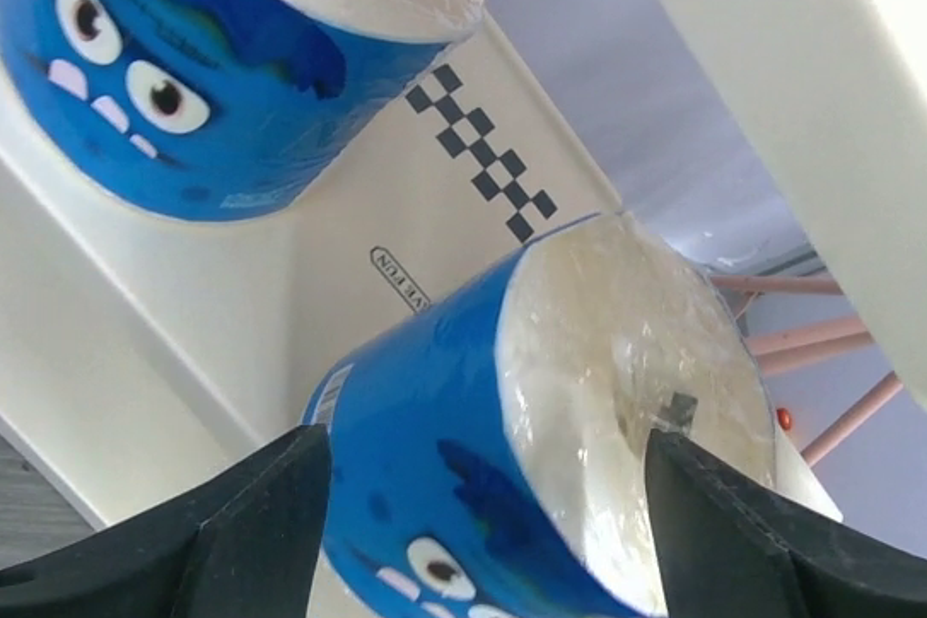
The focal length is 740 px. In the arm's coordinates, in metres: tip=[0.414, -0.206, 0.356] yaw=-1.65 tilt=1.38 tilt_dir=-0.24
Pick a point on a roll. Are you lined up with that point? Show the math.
Roll: pixel (490, 412)
Going straight down, the gripper lands at: (271, 536)
Offset right in the picture ≈ 0.007 m
Offset up in the picture ≈ 0.012 m
Picture right, in the arm's axes = (cos(yaw), sin(yaw)) = (cos(-1.65), sin(-1.65)) = (-0.079, -0.997)
Picture up, in the arm's axes = (-sin(yaw), cos(yaw)) = (0.997, -0.079)
Move = offset right * picture right + offset up * picture up = 0.007 * (-0.079, -0.997) + 0.012 * (0.997, -0.079) = (0.011, -0.008) m
Goal = tip + move = (0.414, -0.206) + (0.011, -0.008) = (0.425, -0.214) m
Distance to move = sqrt(0.011^2 + (-0.008)^2) = 0.014 m
Lined up (within 0.02 m)? 0.014 < 0.02, so yes
